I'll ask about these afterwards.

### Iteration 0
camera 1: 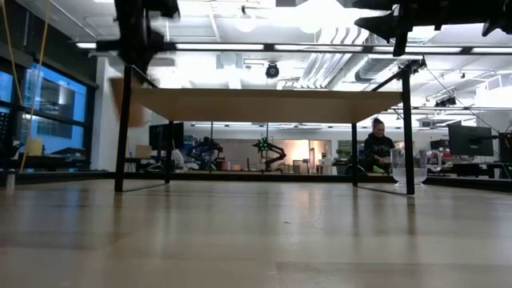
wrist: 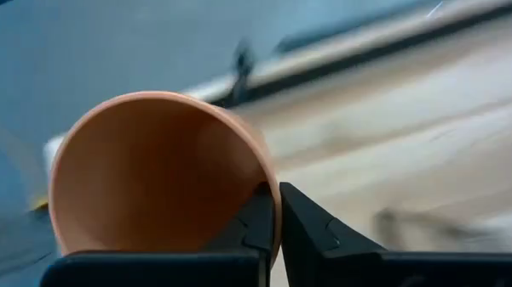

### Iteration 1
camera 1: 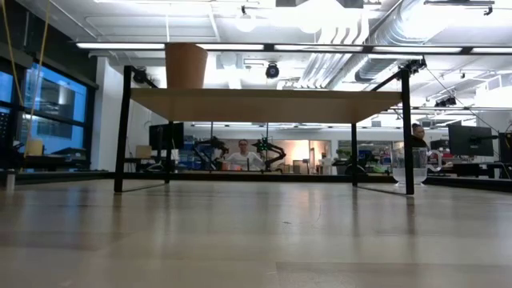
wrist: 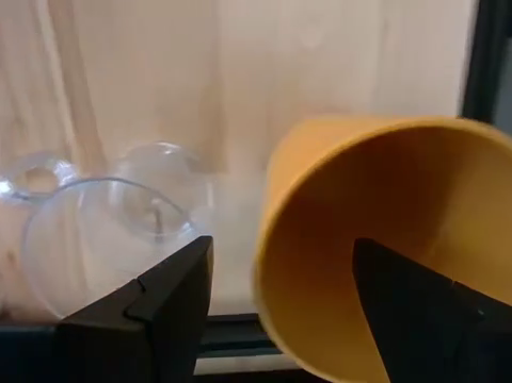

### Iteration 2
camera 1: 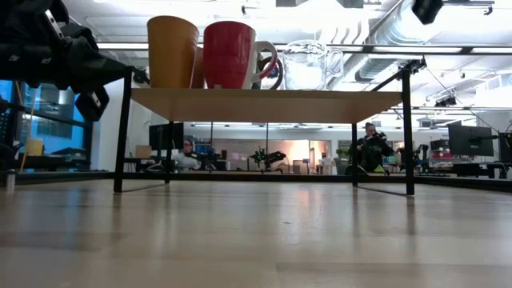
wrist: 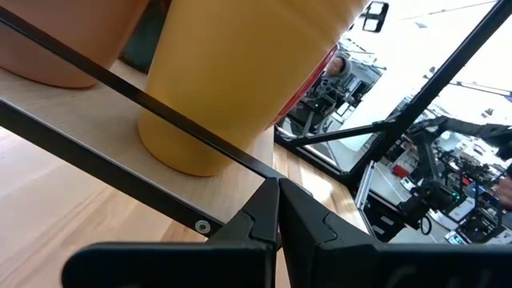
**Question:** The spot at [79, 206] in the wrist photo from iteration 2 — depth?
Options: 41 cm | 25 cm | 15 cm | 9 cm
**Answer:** 25 cm

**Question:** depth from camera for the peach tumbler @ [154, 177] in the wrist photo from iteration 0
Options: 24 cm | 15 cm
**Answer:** 15 cm

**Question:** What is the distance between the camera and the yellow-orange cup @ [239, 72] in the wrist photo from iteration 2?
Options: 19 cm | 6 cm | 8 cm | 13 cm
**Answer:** 13 cm

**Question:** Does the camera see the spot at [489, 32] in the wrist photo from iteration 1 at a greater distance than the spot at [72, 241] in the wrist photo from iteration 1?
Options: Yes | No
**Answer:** No

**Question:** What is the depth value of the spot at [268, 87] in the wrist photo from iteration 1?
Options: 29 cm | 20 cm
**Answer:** 20 cm

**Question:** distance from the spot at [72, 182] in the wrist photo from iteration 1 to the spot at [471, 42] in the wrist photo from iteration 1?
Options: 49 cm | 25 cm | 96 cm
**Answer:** 25 cm

